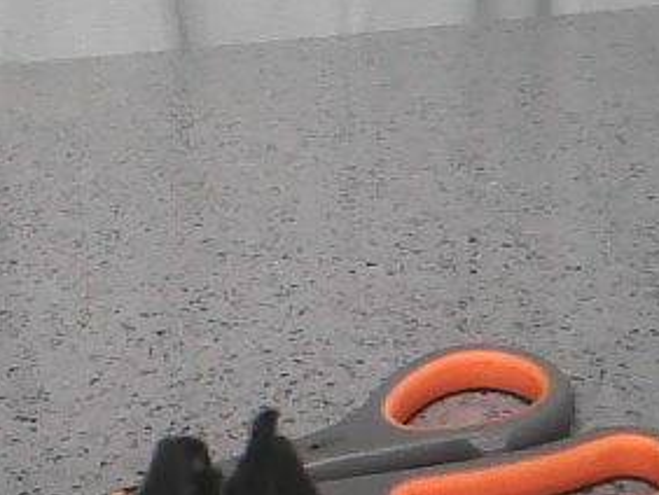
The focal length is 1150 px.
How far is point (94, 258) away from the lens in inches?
14.77

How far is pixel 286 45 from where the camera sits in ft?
1.948

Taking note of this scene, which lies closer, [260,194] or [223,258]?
[223,258]

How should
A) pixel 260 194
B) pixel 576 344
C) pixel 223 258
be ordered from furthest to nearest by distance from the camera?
pixel 260 194
pixel 223 258
pixel 576 344

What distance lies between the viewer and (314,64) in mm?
562

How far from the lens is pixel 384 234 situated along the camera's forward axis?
0.385 m

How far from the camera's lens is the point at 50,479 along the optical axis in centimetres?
27.1

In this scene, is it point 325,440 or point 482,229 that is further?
point 482,229

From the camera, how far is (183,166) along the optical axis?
44.7 cm

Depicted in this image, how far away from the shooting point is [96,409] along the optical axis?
11.65 inches

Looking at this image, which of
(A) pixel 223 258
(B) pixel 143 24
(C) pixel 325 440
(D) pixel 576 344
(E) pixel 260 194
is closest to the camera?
(C) pixel 325 440

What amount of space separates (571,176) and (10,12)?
305 millimetres

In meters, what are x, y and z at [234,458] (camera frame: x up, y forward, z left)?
(-0.019, 0.106, 0.009)

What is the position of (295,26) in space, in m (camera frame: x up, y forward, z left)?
(0.118, 0.613, 0.018)

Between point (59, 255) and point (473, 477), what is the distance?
0.178 meters

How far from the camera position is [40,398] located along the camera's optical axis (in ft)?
0.987

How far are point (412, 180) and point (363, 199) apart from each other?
2.4 cm

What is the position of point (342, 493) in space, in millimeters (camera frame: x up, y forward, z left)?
(-52, 249, -2)

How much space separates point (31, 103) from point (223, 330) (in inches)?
9.44

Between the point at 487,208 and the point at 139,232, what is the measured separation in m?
0.120

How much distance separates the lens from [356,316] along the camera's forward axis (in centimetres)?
33.6

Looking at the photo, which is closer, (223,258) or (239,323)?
(239,323)

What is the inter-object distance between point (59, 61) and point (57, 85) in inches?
1.63
